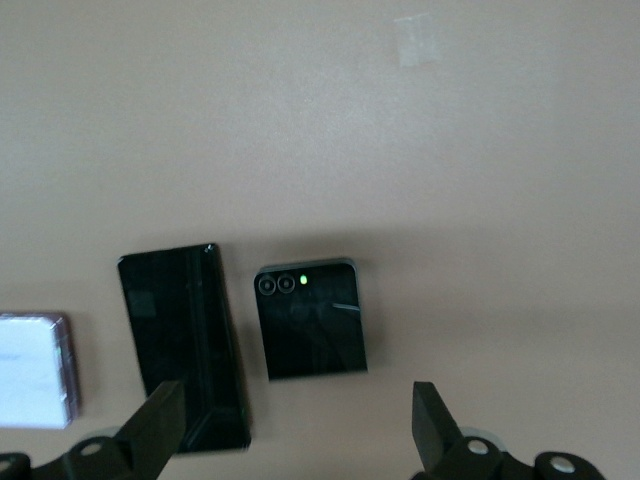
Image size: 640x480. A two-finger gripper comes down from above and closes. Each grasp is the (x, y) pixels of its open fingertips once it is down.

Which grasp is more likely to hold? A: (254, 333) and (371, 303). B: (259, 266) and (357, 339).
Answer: A

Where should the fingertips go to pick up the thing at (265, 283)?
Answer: [[250, 325], [373, 312]]

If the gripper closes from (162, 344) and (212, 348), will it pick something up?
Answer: No

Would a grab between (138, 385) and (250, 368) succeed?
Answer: Yes

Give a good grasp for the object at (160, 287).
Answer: [[131, 358], [247, 346]]

